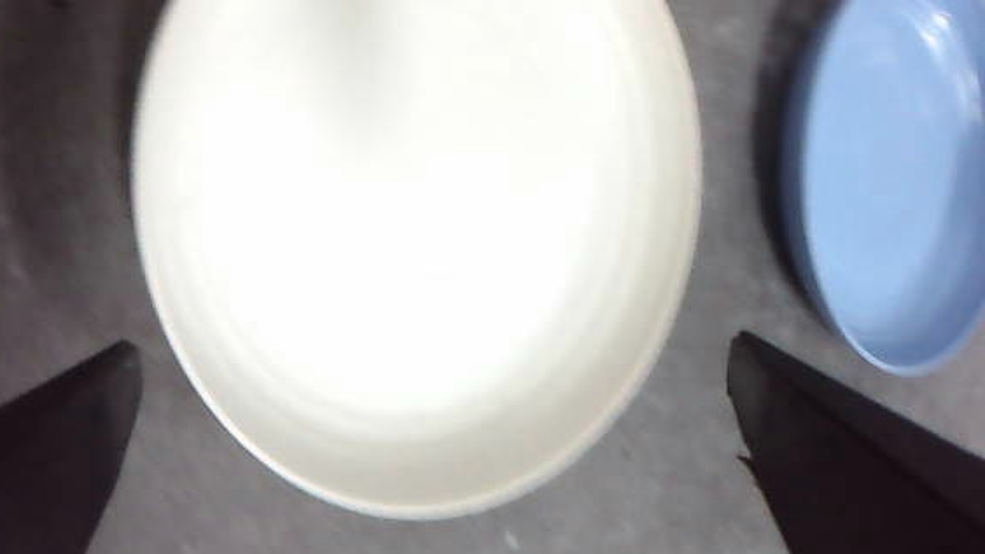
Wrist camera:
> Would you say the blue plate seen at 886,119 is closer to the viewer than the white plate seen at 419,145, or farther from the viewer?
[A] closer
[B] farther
[B]
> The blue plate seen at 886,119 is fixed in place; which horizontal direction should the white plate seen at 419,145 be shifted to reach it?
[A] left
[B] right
[B]
